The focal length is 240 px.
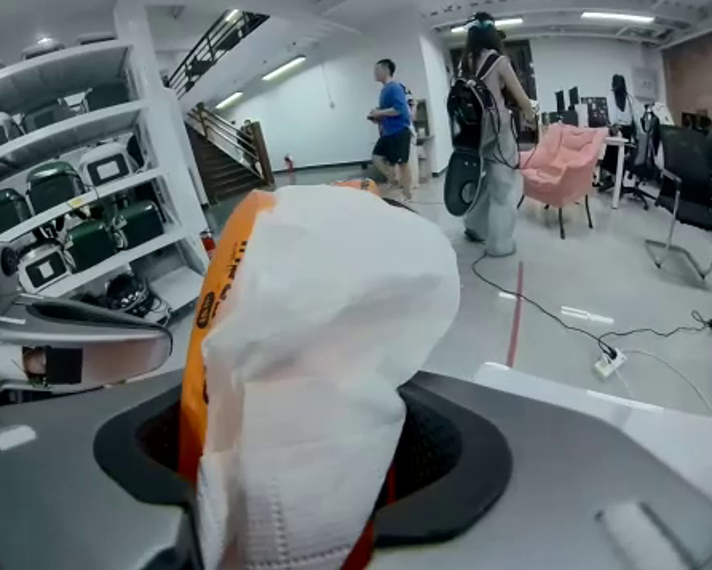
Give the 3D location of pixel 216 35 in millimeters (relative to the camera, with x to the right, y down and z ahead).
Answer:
(-2526, -4980, 2738)

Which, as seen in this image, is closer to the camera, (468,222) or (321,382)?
(321,382)

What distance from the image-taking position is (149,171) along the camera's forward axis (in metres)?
0.937

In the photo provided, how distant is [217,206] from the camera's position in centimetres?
330.6

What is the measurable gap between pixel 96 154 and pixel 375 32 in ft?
14.298

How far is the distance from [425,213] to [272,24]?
3654 millimetres

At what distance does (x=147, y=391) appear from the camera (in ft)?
0.204

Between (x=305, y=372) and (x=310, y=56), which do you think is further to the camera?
(x=310, y=56)

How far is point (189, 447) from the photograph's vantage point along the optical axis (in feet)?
0.225

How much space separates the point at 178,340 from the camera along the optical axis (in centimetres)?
125.6

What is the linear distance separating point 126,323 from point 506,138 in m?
1.869

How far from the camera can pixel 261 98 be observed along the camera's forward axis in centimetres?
431.2

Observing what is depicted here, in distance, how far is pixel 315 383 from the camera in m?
0.068

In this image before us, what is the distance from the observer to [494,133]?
4.185 feet

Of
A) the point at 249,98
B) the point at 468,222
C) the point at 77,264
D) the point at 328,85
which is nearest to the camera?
the point at 77,264

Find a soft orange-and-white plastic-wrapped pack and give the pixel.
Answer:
[312,296]

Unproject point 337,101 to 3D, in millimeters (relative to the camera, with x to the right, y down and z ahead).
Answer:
(-194, -3414, 3765)

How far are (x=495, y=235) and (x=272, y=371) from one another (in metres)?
1.942
